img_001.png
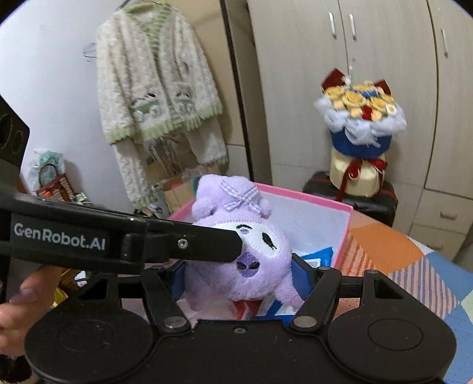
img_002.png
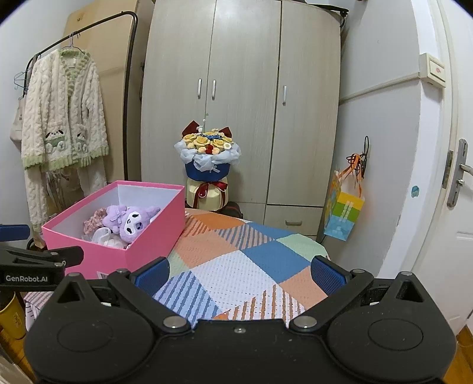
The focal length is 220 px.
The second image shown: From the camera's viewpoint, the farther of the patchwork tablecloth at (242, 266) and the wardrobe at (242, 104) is the wardrobe.
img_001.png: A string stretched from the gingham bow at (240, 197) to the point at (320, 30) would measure 79.4 cm.
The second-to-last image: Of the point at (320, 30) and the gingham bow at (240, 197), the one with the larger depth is the point at (320, 30).
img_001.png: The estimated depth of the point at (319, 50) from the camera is 60.0 cm.
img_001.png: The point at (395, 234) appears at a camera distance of 34.4 cm.
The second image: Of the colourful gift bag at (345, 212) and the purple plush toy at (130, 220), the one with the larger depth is the colourful gift bag.
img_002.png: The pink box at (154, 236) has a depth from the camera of 35.9 cm.
